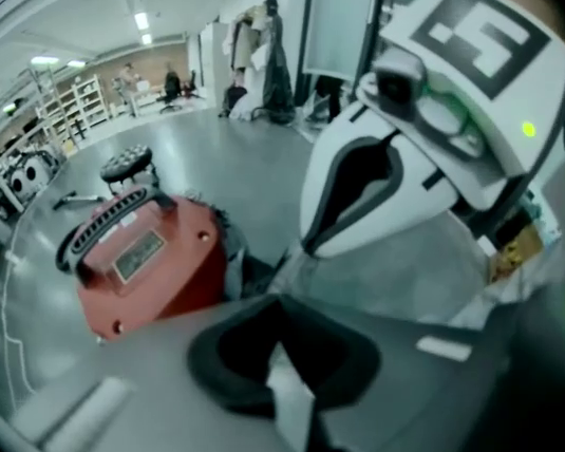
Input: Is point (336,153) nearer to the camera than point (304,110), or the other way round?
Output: point (336,153)
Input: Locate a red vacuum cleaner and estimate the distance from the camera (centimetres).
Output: (143,258), 13.7cm
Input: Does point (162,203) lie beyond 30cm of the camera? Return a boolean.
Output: false
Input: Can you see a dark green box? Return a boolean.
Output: false
